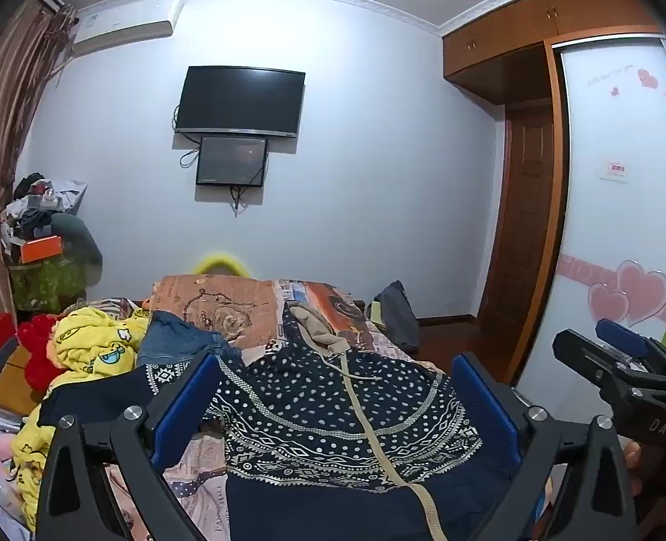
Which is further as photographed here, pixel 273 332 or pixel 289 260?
pixel 289 260

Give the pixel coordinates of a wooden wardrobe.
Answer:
(507, 47)

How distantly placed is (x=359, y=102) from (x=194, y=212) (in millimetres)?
1244

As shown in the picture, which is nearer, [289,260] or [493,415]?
[493,415]

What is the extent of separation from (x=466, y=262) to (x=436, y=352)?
33.52 inches

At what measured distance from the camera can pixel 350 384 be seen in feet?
1.802

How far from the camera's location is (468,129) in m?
1.847

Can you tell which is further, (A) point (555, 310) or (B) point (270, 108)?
(B) point (270, 108)

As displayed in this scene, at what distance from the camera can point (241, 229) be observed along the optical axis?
62.91 inches

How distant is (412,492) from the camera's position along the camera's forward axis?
22.5 cm

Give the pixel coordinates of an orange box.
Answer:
[41, 249]

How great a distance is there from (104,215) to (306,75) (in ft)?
5.098

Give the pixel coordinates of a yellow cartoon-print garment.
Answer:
(100, 341)

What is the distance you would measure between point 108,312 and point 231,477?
100.4 centimetres

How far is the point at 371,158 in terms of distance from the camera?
1.700 metres

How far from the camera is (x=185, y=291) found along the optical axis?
0.783 meters

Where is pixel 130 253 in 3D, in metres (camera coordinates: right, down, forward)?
(-1.278, -0.116, 1.407)

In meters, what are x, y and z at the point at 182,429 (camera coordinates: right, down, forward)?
(-0.052, 0.055, 0.074)

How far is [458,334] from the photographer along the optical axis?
2.087m

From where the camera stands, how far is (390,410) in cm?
48.1
